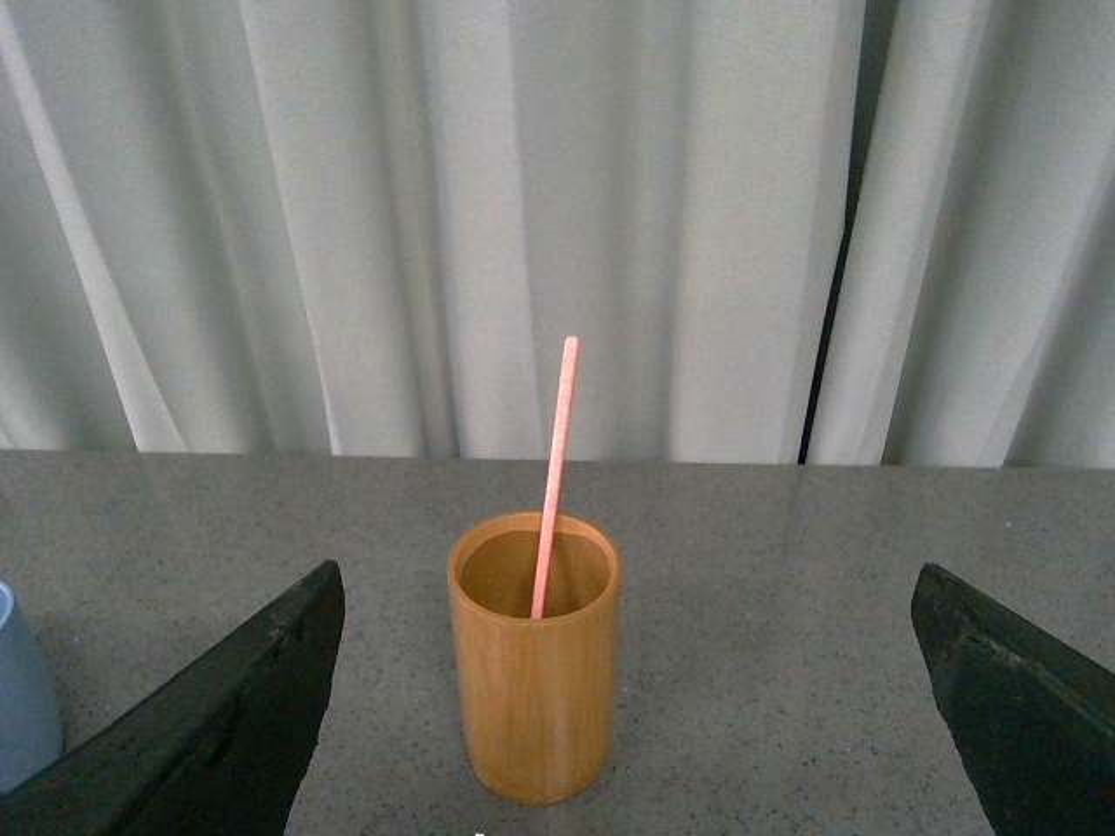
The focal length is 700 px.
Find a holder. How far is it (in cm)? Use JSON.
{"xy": [532, 690], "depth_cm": 31.0}
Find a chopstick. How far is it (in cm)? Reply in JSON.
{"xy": [553, 472], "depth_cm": 35.1}
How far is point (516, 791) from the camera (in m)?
0.351
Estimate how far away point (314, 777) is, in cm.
37.2
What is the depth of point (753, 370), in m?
0.593
